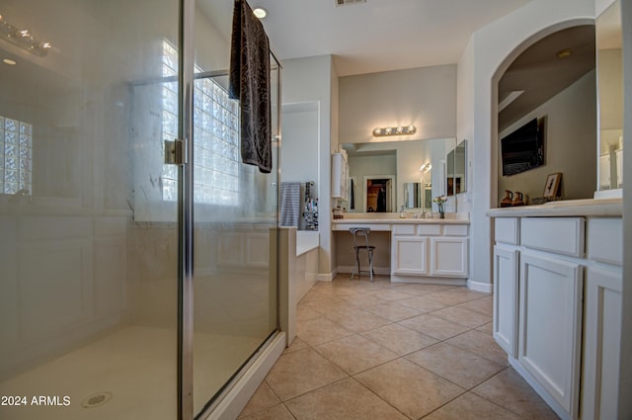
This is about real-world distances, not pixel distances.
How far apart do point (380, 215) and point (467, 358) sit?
8.82 feet

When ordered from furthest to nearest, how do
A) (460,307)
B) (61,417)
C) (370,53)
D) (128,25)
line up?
(370,53) → (460,307) → (128,25) → (61,417)

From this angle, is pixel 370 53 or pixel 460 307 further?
pixel 370 53

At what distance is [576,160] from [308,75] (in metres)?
3.89

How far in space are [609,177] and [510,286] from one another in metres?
0.98

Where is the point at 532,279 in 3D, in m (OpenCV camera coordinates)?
(1.02, 0.32, 1.28)

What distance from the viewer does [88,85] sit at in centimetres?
130

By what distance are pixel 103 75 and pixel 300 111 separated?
309 centimetres

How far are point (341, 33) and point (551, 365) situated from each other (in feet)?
11.6

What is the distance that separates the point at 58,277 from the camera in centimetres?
128

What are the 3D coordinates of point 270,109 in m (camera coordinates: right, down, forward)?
(-0.28, -0.61, 1.67)

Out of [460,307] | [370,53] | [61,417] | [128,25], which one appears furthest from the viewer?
[370,53]

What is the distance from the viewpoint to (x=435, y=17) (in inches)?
117

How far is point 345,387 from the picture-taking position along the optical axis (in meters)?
1.40

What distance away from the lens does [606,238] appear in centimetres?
87

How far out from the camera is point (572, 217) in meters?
1.03

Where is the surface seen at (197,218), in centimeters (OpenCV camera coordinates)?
(-48, 4, 111)

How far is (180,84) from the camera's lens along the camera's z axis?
1010 millimetres

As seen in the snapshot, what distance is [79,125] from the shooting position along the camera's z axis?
1.24 m

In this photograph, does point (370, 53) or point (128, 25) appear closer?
point (128, 25)

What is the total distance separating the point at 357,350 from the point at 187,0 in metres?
2.01

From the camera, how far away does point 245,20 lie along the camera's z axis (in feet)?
4.55

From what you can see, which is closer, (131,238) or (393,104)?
(131,238)
